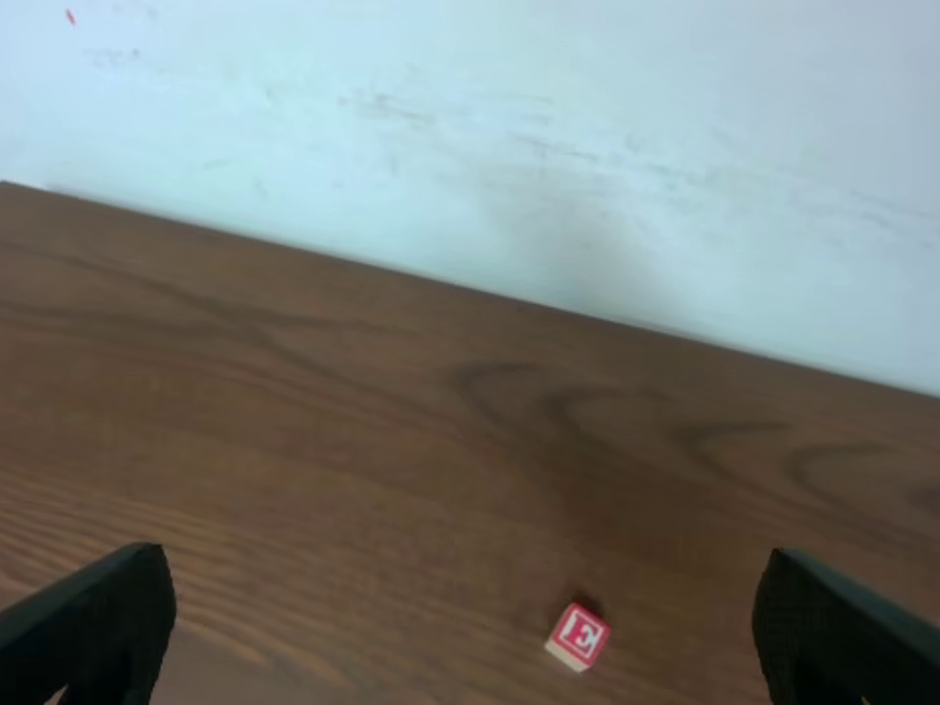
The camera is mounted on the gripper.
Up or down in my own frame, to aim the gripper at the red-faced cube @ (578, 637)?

down

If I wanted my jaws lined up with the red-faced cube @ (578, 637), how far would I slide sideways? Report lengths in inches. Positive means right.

3.1

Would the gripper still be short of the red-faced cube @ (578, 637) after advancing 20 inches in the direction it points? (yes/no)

no

